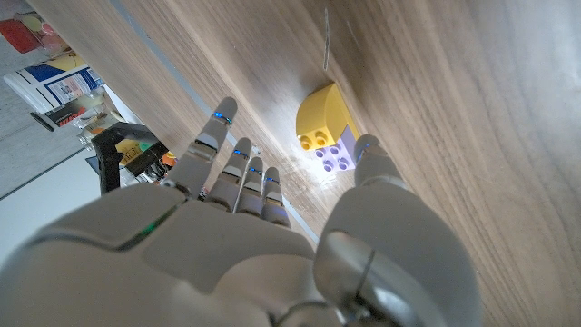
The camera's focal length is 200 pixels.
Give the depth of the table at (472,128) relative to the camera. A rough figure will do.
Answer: 5 inches, roughly.
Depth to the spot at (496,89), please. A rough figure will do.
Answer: I'd say 5 inches.
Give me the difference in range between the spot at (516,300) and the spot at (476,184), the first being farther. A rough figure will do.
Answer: by 2 inches
